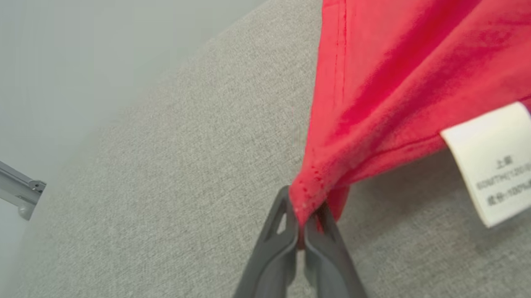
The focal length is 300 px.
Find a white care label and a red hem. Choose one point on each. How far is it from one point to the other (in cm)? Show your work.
White care label: pixel (496, 162), depth ≈ 8.8 cm
Red hem: pixel (307, 197), depth ≈ 9.7 cm
Difference in the image plane ≈ 5.6 cm
Depth difference = 9.7 − 8.8 = 0.9 cm
Distance = √(difference in the image plane² + depth difference²) = √(5.6² + 0.9²) = 5.7 cm
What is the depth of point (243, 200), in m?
0.166
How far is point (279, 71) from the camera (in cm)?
21.8
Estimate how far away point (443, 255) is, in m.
0.110
